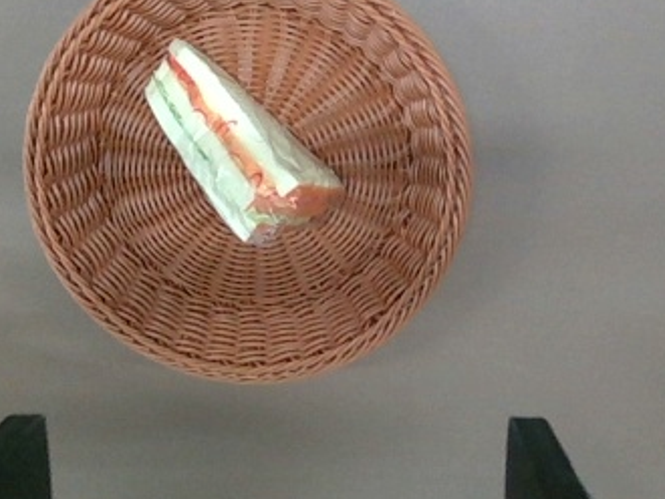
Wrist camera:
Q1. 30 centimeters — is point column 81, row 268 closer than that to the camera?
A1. no

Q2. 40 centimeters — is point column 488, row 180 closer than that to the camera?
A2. no

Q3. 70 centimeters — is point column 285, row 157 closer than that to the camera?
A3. yes

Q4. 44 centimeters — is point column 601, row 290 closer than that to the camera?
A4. no

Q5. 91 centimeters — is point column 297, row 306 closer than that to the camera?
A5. yes

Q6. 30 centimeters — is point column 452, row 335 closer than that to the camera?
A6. no

